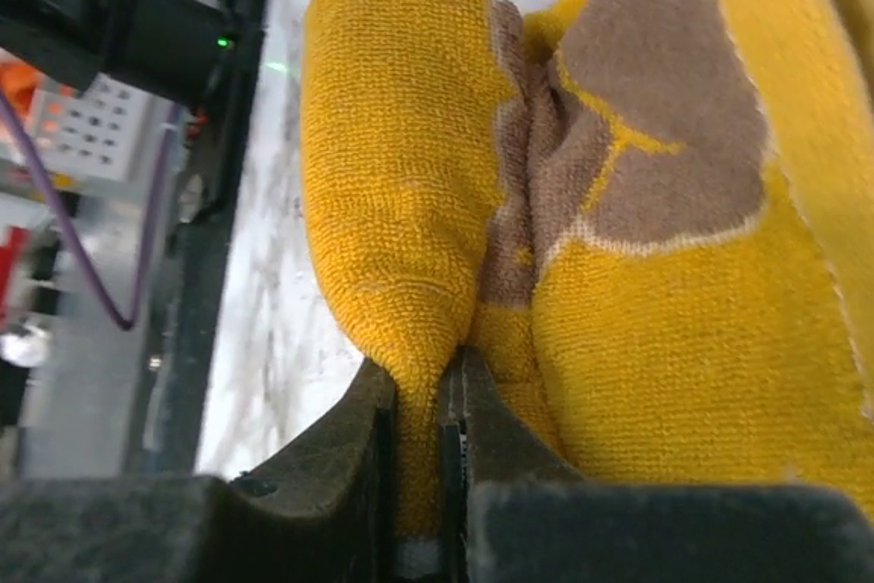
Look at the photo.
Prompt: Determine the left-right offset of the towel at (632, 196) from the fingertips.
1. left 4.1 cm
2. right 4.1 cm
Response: 2. right 4.1 cm

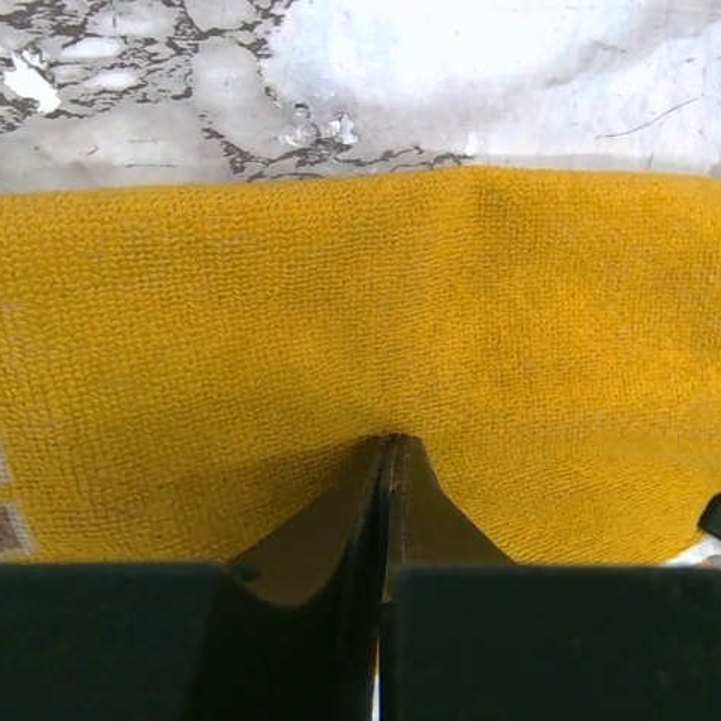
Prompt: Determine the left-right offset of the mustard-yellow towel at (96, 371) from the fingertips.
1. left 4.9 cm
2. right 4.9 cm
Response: 1. left 4.9 cm

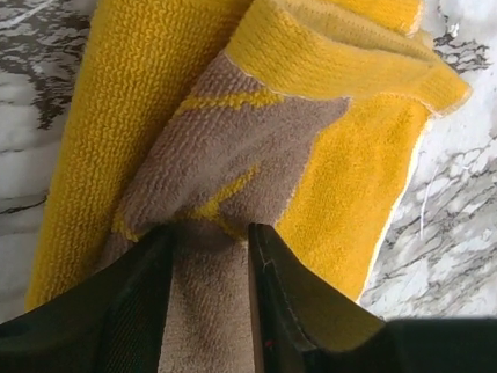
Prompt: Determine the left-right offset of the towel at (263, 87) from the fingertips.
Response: right 1.5 cm

